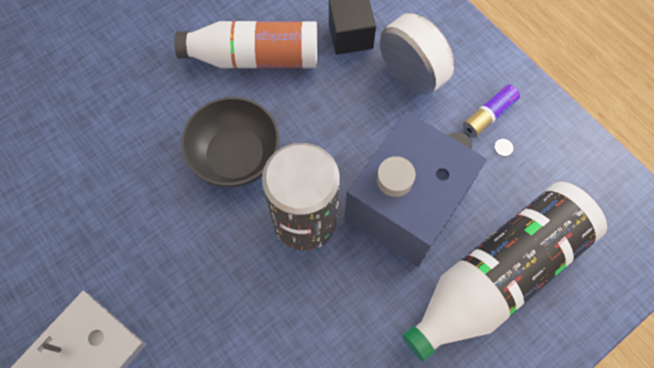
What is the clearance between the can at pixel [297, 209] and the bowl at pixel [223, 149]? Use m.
Around 0.024 metres.
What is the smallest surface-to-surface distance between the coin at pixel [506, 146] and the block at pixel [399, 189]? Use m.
Around 0.053 metres.
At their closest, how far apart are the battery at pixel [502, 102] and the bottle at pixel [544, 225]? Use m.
Around 0.093 metres.
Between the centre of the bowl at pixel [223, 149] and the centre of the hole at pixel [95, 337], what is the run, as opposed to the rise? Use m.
Around 0.228 metres.
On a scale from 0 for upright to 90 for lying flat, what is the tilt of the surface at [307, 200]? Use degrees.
Around 90°.
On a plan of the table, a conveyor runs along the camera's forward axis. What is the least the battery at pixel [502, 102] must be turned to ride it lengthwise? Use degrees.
Around 47°.
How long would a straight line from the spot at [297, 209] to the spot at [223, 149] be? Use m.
Around 0.180 metres.
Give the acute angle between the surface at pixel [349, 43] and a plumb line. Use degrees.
Around 0°.
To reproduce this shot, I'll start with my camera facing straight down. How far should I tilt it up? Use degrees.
Around 22°.
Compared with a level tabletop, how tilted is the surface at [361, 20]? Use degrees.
Around 0°.
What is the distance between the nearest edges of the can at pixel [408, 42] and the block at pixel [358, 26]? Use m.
Around 0.012 metres.
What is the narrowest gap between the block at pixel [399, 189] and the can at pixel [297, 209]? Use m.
Around 0.008 metres.
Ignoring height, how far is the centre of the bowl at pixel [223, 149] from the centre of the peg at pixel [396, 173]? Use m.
Around 0.173 metres.
